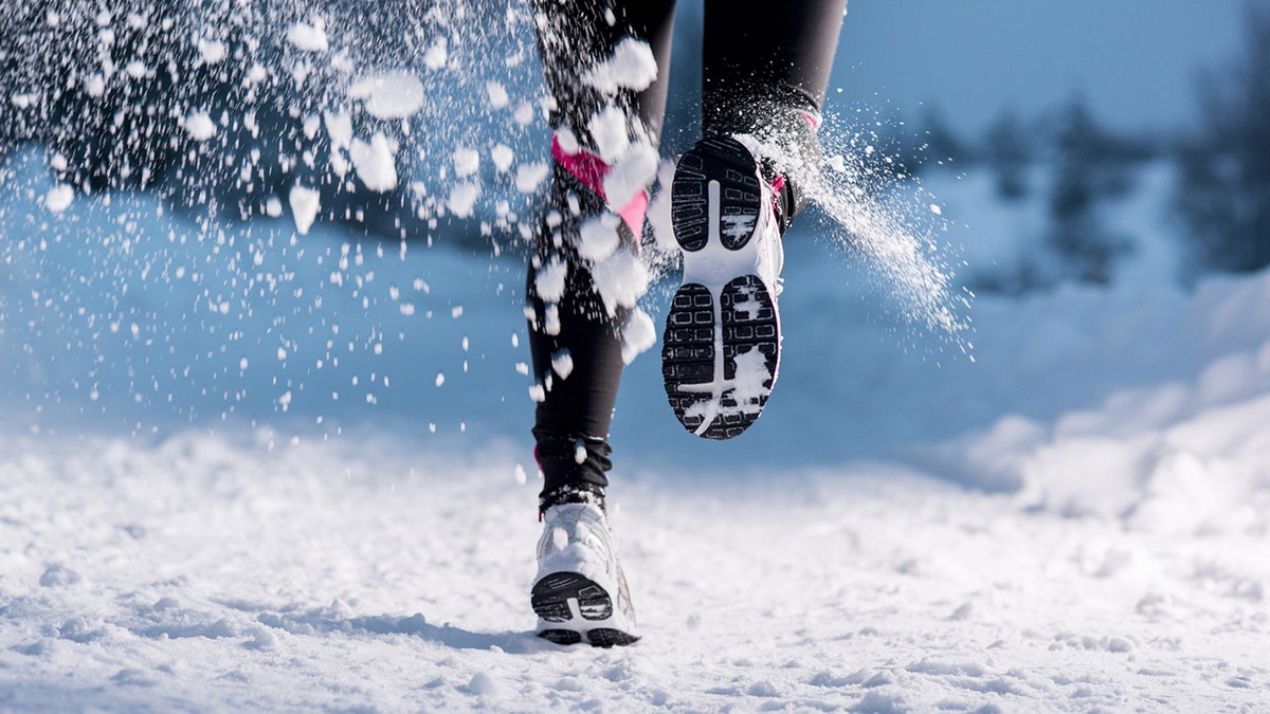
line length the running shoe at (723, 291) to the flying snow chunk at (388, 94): 0.40 m
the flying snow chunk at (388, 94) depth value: 1.45 m
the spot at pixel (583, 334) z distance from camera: 1.40 m
